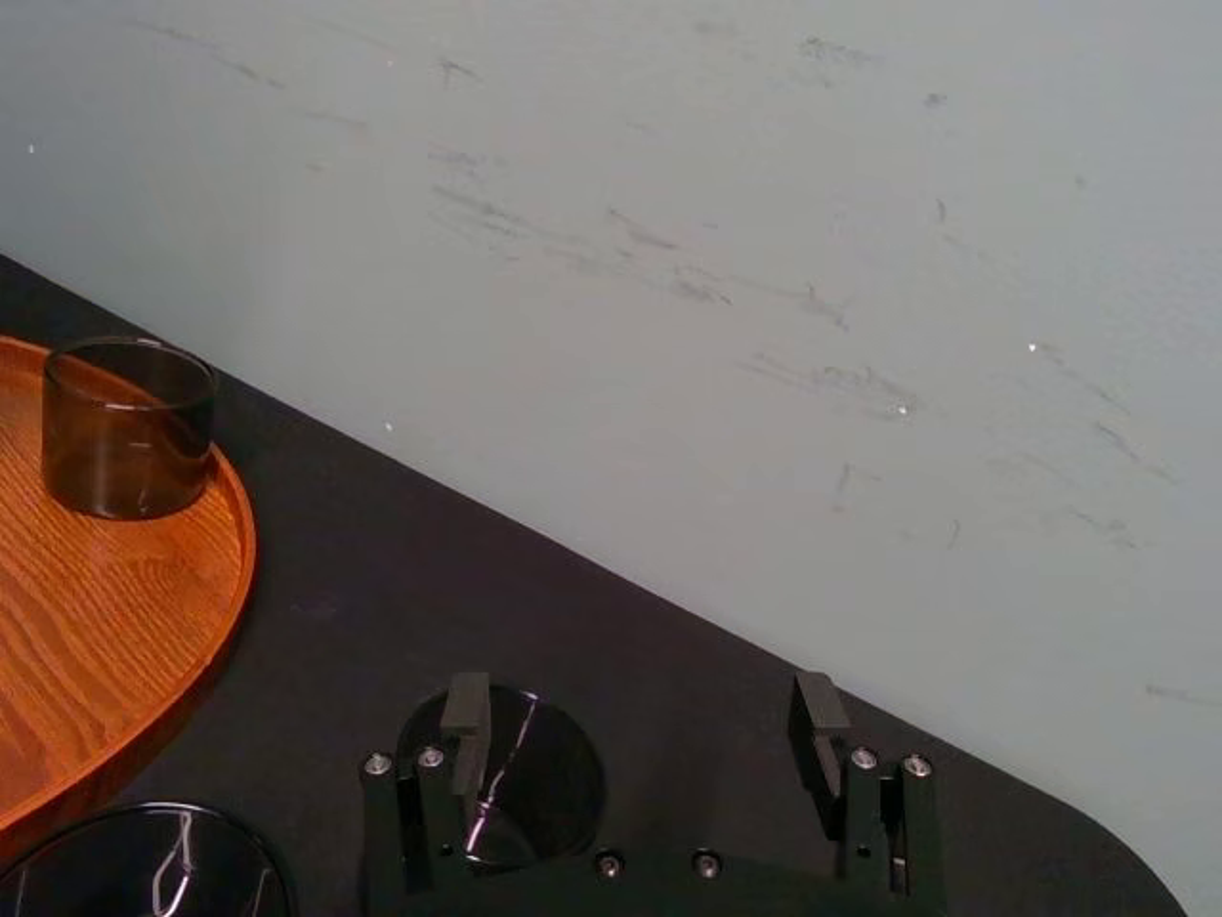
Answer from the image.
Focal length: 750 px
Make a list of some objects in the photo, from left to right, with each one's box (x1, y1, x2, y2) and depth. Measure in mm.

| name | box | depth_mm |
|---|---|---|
| round wooden tray | [0, 338, 256, 860] | 279 |
| brown transparent glass | [42, 338, 218, 520] | 311 |
| black glossy cup | [397, 684, 605, 873] | 257 |

